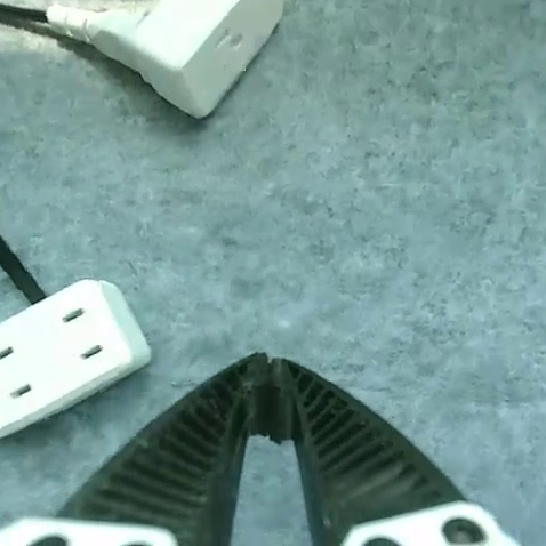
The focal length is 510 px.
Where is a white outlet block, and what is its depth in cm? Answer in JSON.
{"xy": [43, 358], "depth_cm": 14.7}
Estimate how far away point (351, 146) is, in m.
0.174
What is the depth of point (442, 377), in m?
0.168
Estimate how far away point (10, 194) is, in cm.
17.0
